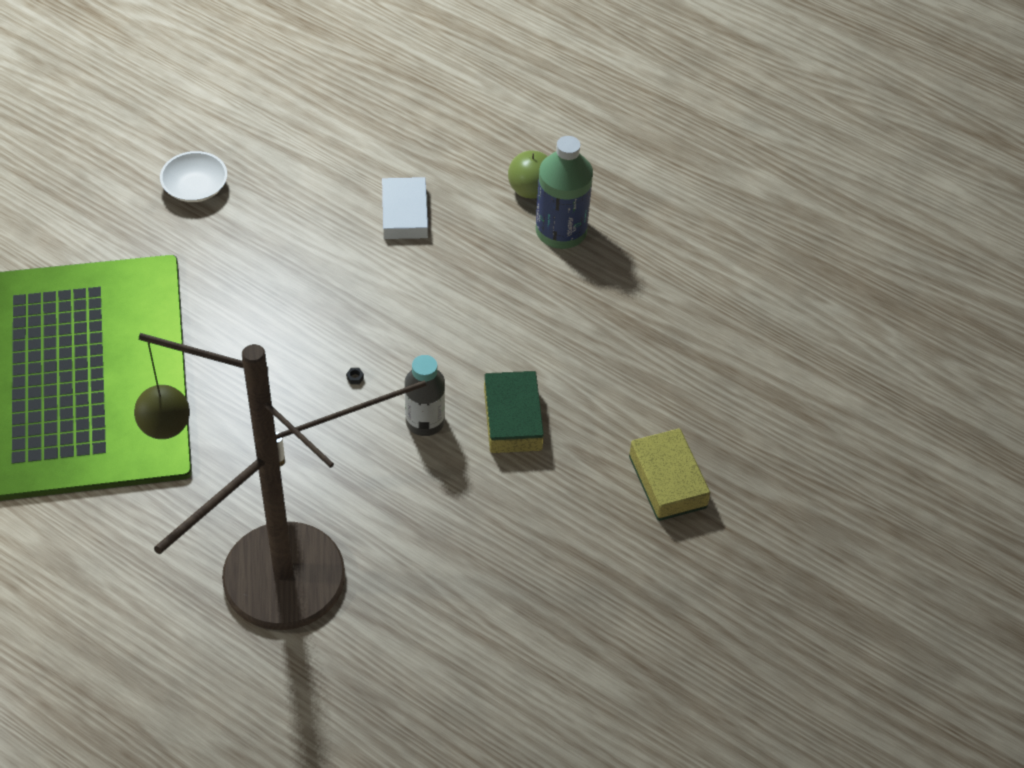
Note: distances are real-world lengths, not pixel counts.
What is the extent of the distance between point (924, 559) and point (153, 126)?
1.206 meters

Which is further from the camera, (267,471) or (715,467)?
(715,467)

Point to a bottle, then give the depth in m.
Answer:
(426, 399), 2.077 m

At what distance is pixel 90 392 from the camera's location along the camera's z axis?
214.5 cm

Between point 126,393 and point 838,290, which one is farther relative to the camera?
point 838,290

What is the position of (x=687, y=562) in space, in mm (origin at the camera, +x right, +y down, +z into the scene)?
(206, 210, 2041)

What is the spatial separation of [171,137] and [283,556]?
2.465 feet

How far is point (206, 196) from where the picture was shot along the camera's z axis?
2330mm

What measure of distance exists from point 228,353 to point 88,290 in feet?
0.680

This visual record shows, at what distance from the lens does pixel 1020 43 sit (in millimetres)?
2607

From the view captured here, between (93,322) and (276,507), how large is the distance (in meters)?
0.487

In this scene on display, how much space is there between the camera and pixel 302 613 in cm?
196.7

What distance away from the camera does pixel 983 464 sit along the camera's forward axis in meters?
2.140

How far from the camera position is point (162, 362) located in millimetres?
2177

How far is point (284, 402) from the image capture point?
2.161 m

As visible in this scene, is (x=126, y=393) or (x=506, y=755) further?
(x=126, y=393)

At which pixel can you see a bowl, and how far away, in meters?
(193, 176), 2.380 meters

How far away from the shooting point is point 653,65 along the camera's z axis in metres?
2.550

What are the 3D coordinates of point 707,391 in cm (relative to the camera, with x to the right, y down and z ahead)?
(24.7, 0.9, 219.4)
